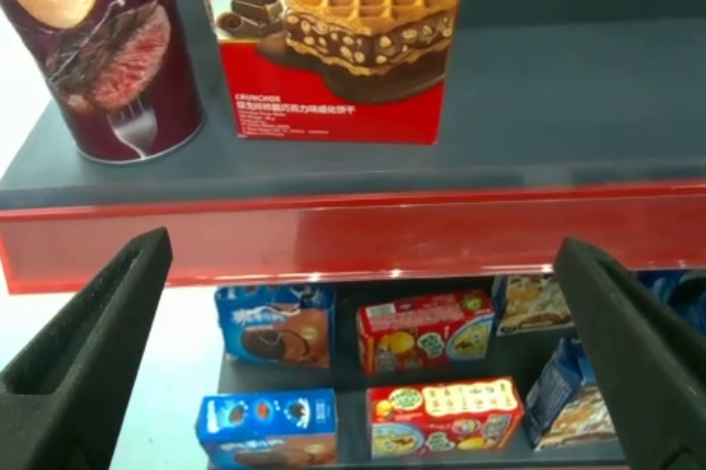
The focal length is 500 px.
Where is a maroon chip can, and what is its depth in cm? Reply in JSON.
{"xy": [106, 44], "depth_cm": 19.2}
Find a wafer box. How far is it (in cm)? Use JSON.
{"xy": [334, 62], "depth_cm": 20.5}
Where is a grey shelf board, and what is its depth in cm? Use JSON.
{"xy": [641, 91], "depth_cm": 25.1}
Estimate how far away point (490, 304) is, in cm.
56.0
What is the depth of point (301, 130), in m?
0.232
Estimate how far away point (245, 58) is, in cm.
20.7
